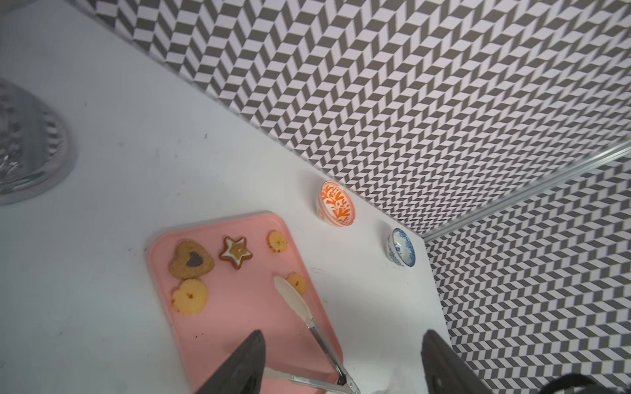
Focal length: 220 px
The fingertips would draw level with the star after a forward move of 23.3 centimetres.
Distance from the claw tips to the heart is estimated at 29.4 centimetres.
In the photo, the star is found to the left of the gripper.
